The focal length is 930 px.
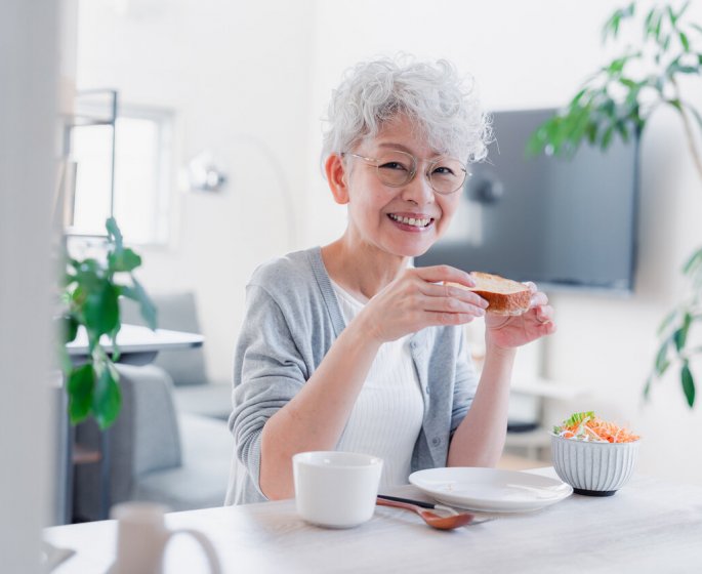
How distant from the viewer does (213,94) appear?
543cm

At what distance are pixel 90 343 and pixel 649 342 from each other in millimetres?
3449

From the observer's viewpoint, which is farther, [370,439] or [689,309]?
[689,309]

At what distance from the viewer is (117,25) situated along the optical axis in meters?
4.98

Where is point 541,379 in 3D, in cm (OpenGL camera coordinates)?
(89, -43, -435)

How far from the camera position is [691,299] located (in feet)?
11.7

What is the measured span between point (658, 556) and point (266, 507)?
1.51ft

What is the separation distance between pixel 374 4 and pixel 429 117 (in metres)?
4.11

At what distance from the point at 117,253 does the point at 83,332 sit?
1.73 metres

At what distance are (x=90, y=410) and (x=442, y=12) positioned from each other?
4.50 meters

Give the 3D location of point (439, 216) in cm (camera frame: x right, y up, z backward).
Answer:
(15, 12, -162)

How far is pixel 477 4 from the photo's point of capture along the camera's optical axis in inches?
187

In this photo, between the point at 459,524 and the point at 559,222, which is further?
the point at 559,222

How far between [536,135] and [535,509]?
264cm

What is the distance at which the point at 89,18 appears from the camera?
4.88 m

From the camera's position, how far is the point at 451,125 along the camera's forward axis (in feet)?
5.10

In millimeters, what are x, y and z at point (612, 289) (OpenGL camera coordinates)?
(1108, -11, -3955)

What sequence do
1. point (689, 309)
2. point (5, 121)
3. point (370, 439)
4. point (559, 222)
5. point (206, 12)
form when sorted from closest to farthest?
point (5, 121), point (370, 439), point (689, 309), point (559, 222), point (206, 12)

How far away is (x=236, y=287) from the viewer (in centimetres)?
555

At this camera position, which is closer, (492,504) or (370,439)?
(492,504)

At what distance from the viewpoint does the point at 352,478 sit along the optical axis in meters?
1.05

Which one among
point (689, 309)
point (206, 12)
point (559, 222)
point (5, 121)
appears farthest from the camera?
point (206, 12)

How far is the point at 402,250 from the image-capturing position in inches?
63.1
